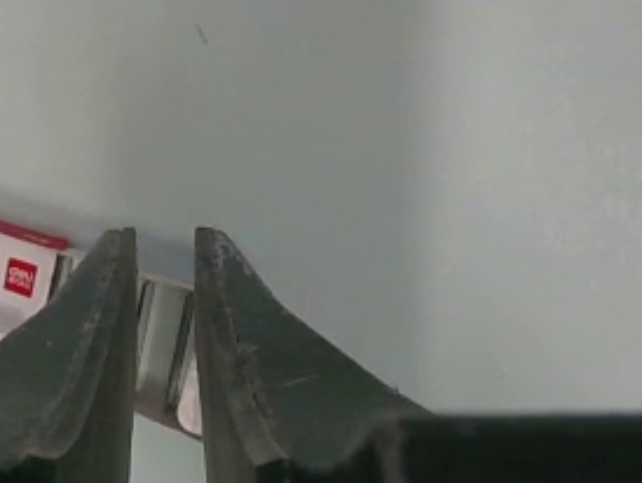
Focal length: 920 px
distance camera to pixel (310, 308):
26 cm
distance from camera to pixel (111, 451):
10 cm
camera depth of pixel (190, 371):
27 cm
